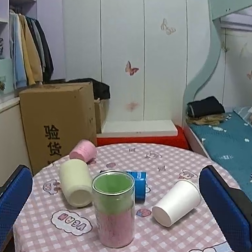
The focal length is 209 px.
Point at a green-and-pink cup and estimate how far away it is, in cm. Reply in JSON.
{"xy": [113, 212], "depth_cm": 29.6}
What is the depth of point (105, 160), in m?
0.658
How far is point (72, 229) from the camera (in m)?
0.368
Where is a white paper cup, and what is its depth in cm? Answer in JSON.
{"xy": [177, 202], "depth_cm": 35.9}
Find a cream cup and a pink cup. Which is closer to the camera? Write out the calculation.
Cream cup: at (75, 182), depth ≈ 42.8 cm
Pink cup: at (82, 151), depth ≈ 61.7 cm
Comparison: 42.8 < 61.7
Closer to the camera: cream cup
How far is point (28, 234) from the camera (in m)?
0.341
